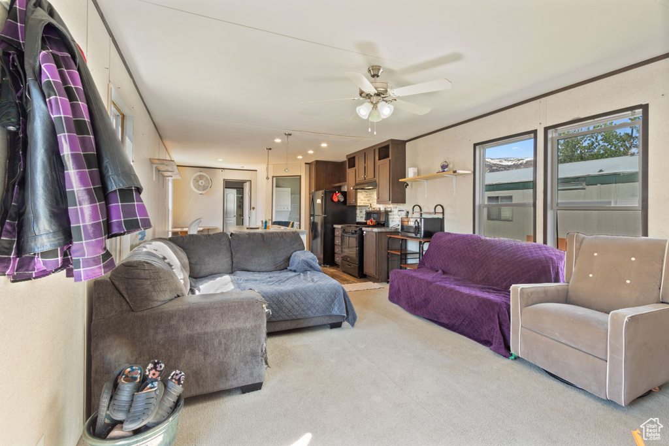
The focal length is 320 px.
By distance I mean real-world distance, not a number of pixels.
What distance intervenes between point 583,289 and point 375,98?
2.24 meters

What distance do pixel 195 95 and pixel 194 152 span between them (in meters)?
3.67

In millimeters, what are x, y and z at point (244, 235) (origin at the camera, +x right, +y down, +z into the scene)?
(-1118, 153, 3939)

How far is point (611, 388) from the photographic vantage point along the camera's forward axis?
1.84 metres

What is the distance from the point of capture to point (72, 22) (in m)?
1.52

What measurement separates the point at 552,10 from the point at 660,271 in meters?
1.83

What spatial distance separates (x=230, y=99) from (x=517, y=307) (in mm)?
3480

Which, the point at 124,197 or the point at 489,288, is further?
the point at 489,288

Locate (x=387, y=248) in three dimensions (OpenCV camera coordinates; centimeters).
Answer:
(86, 42, 523)

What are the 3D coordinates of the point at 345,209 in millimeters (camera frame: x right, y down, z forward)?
(240, -291, 7098)

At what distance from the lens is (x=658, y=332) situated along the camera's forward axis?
1.90 m

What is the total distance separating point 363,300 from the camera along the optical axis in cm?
413

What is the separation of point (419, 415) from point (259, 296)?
3.89 ft

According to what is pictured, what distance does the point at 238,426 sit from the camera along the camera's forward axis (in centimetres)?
170

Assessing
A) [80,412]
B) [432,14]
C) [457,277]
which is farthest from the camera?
[457,277]

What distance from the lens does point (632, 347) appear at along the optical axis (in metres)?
1.79

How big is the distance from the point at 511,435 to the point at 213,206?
8800mm

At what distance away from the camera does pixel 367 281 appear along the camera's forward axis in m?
5.36

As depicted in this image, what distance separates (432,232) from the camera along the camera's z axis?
183 inches

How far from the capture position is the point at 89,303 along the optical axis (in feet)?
5.91

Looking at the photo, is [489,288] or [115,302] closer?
[115,302]

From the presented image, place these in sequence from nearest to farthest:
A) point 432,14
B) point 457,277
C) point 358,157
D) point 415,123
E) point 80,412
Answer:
point 80,412 < point 432,14 < point 457,277 < point 415,123 < point 358,157
